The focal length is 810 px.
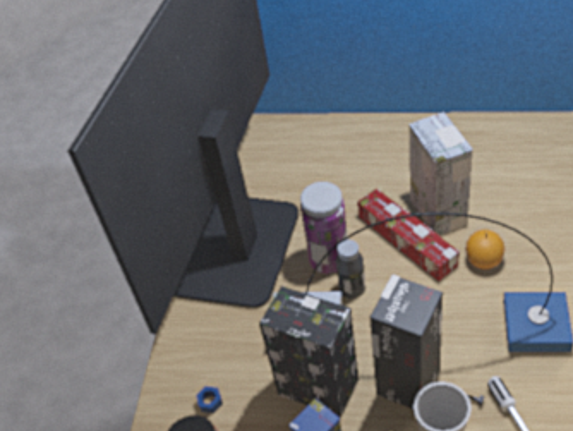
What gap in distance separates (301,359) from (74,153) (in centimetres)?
39.6

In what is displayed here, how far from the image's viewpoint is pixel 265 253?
4.301 feet

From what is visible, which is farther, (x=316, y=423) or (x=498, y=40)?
(x=498, y=40)

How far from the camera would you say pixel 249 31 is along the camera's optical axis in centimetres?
126.3

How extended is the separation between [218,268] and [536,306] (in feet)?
1.63

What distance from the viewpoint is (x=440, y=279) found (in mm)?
1236

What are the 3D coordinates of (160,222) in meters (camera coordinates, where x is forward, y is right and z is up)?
(1.032, -0.156, -0.009)

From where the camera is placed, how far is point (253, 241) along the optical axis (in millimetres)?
1318

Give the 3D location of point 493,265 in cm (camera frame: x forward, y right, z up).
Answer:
(121.9, 31.9, -7.7)

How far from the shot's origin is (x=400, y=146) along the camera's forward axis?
1.45 metres

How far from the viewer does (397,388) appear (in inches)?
42.62

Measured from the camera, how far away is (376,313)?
0.98 m

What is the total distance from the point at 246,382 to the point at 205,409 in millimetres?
70

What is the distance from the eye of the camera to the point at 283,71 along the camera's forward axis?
4.818 ft

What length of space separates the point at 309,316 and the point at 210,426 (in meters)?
0.18
